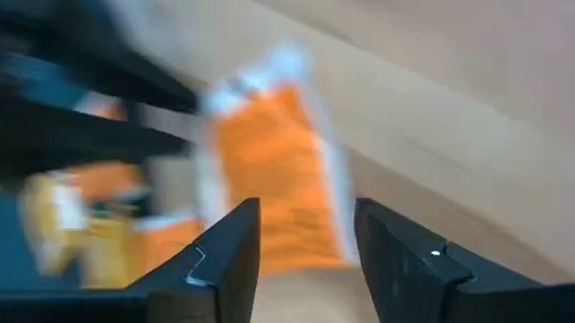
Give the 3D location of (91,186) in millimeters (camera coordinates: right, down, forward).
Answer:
(-127, 16, 223)

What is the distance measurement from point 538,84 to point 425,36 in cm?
3.5

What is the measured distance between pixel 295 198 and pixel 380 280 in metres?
0.057

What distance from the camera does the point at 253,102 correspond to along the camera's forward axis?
15.1 cm

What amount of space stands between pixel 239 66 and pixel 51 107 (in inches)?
2.98

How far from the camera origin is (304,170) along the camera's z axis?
0.450ft

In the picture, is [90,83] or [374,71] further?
[90,83]

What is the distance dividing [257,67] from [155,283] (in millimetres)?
110

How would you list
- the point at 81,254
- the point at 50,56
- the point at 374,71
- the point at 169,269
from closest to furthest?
the point at 169,269
the point at 374,71
the point at 50,56
the point at 81,254

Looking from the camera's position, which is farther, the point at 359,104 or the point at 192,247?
the point at 359,104

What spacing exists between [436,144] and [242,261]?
7.2 centimetres

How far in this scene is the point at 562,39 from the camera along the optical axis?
9.2 cm

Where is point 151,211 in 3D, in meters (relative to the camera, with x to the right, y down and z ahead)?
(-0.076, 0.028, 0.197)

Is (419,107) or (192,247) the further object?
(419,107)

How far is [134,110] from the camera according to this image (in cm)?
19.2

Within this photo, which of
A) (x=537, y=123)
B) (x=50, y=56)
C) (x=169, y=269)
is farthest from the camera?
(x=50, y=56)

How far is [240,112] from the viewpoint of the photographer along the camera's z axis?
0.155 m

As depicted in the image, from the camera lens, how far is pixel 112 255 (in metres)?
0.207

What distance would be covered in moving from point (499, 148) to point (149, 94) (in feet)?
0.477

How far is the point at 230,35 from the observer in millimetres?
157

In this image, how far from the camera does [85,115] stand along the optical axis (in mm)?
138

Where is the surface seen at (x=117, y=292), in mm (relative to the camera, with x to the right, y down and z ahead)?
(-17, 13, 36)

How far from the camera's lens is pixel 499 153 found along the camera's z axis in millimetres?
102
